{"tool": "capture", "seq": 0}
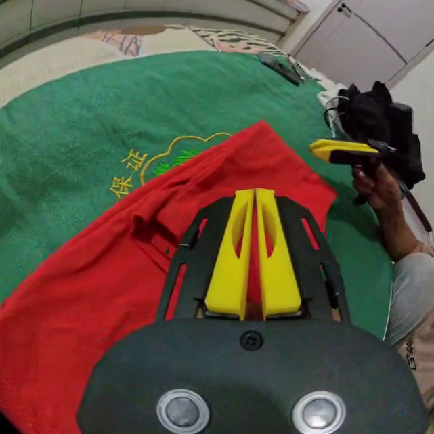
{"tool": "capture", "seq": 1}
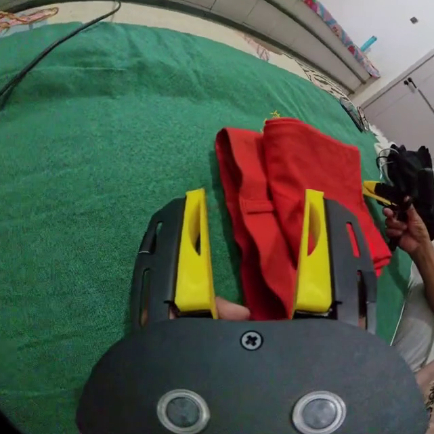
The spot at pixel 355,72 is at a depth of 1.30 metres.
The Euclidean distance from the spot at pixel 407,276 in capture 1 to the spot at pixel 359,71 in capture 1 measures 2.22 metres.
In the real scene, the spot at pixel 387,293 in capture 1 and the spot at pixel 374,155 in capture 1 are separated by 0.62 metres, point to point.
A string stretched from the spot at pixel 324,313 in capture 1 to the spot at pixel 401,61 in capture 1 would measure 2.88 metres.
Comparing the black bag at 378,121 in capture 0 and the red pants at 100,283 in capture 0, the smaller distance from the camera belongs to the red pants.
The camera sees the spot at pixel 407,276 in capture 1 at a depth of 0.37 metres.
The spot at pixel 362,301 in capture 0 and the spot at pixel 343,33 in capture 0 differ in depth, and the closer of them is the spot at pixel 362,301 in capture 0.
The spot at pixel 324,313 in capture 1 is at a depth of 0.06 metres.
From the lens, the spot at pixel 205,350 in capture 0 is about 0.05 metres away.
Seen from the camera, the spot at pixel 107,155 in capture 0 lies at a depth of 0.22 metres.
